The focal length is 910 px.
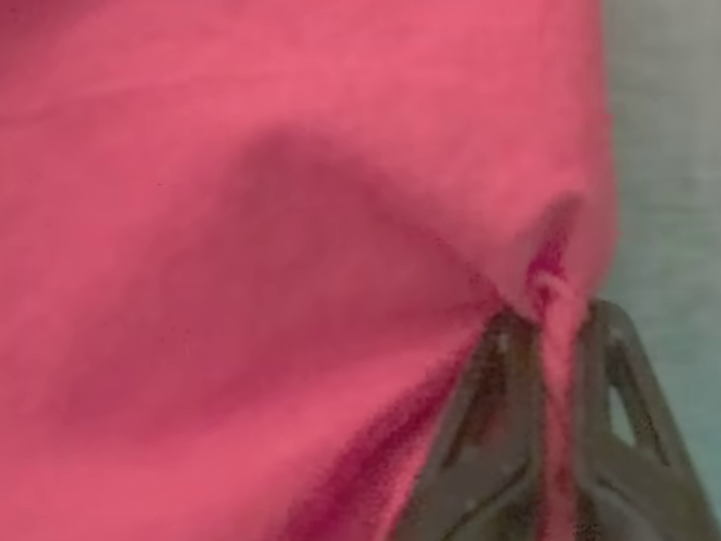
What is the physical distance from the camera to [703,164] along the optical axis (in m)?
0.142

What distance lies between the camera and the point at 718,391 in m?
0.126

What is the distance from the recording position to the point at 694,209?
13.8 cm

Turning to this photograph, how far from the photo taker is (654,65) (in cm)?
15.2
